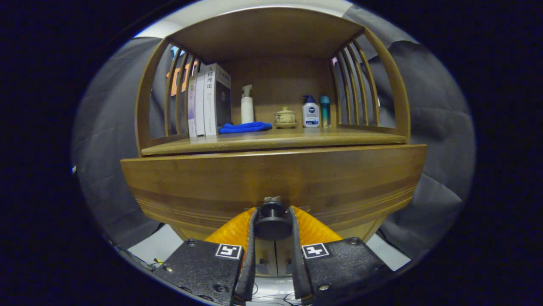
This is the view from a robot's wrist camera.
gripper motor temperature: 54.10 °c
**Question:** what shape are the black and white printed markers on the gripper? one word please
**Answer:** square

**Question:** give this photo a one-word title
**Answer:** shelf

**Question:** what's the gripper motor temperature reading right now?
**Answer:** the gripper motor temperature is 54.10 °c.

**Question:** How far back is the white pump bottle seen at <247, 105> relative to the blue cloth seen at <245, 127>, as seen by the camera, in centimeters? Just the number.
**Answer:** 7.0

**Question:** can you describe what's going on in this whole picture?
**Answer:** a gripper with orange and black fingers is in front of a wooden cabinet, close to a dark knob on its front panel. above the panel is an open shelf holding upright books, a blue cloth, a small lidded pot and a few bottles. grey fabric hangs around the sides.

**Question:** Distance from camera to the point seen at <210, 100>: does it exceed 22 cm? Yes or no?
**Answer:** Yes.

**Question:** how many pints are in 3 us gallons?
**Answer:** there are 24 us pints in 3 us gallons.

